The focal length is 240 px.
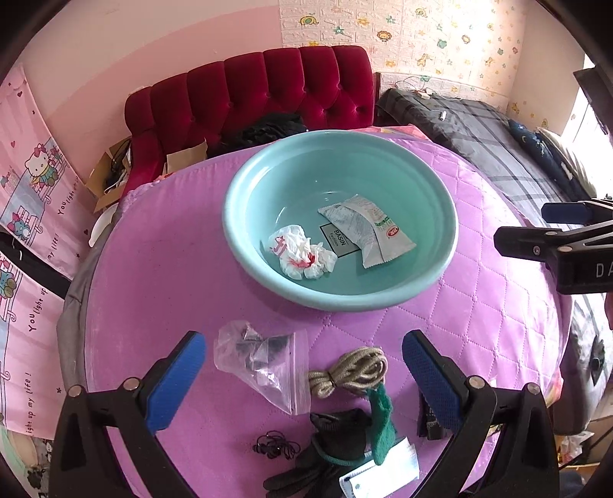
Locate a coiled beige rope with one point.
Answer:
(349,372)

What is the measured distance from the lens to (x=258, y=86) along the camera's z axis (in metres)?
0.830

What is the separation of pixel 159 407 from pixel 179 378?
0.019 meters

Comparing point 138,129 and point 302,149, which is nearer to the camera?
point 302,149

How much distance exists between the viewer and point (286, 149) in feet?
1.016

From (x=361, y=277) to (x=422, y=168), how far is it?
172mm

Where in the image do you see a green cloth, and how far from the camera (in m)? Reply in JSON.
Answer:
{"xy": [381, 421], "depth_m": 0.161}

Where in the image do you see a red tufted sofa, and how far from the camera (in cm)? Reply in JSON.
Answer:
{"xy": [261, 92], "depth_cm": 85.5}

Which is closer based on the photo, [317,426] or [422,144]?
[317,426]

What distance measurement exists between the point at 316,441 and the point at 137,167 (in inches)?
46.40

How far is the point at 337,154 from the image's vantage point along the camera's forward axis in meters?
0.328

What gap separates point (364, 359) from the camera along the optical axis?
224 mm

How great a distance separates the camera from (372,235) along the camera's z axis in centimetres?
27.9

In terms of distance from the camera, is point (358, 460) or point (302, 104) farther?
point (302, 104)

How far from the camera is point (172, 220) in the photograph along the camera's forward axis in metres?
0.364

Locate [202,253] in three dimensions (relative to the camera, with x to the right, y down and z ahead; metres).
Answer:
(-0.149, -0.018, 0.329)

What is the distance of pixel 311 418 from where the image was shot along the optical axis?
185 mm

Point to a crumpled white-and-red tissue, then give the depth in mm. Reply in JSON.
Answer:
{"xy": [301, 257], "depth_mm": 273}

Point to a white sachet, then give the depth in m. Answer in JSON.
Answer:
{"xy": [368, 234], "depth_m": 0.283}

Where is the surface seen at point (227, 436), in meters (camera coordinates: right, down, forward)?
(-0.087, 0.198, 0.210)

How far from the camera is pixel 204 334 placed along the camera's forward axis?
0.271m

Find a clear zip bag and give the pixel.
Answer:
(264, 364)

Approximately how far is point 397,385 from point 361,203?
0.240 meters
